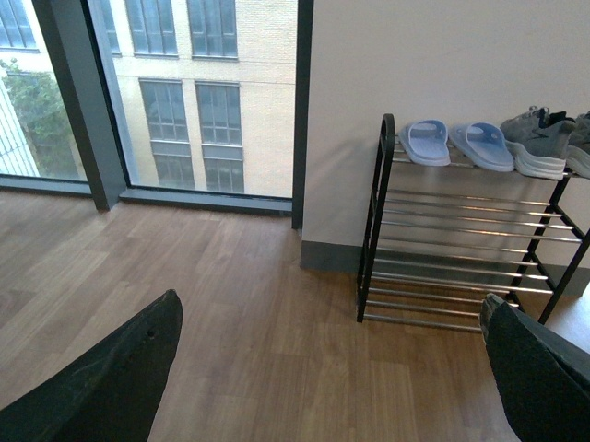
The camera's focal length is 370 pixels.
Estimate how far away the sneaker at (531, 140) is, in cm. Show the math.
Physical size ~ 12.9 cm
Edge pixels: (504, 135), (567, 148)
Apparent size = sqrt((567 - 504)**2 + (148 - 135)**2) = 64 px
Depth = focal length * physical size / apparent size = 370 * 12.9 / 64 = 74.6 cm
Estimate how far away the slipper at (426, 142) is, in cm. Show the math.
Physical size ~ 10.2 cm
Edge pixels: (402, 145), (447, 141)
Apparent size = sqrt((447 - 402)**2 + (145 - 141)**2) = 45 px
Depth = focal length * physical size / apparent size = 370 * 10.2 / 45 = 83.9 cm
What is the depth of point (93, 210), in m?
1.504
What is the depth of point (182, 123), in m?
1.494
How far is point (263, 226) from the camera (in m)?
1.420
